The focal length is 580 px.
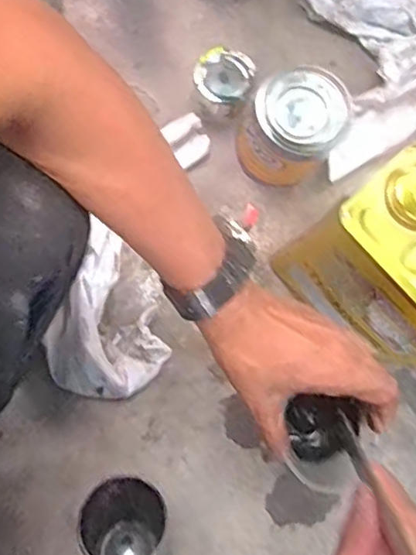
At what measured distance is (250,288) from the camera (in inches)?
16.51

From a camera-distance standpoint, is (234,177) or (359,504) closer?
(359,504)

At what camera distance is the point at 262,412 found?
0.441m

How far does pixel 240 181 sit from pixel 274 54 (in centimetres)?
18.7

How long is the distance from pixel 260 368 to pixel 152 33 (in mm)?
500

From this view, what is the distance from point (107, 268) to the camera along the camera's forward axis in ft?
2.169

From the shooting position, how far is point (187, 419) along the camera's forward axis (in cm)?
69.1

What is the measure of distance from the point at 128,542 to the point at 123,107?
48.8 cm

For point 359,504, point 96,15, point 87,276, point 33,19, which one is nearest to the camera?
point 33,19

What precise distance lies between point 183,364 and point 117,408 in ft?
0.287

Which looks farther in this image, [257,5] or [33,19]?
[257,5]

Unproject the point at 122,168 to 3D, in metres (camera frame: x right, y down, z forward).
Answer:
(-0.047, -0.060, 0.310)

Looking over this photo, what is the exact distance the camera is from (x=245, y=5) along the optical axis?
74.9 centimetres

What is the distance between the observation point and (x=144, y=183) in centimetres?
32.2

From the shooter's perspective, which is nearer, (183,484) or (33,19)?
(33,19)

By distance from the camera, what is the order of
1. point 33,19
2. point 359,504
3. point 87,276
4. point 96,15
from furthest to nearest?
point 96,15, point 87,276, point 359,504, point 33,19

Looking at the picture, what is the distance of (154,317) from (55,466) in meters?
0.192

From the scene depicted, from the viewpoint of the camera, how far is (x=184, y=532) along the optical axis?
0.674m

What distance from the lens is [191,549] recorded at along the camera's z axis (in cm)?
67.5

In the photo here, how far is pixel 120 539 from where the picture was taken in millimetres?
641

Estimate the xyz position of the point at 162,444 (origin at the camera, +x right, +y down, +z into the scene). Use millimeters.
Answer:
(-53, 178, 683)

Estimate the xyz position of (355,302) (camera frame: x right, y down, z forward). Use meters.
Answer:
(0.139, 0.019, 0.584)

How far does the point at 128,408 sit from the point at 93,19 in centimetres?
48.7
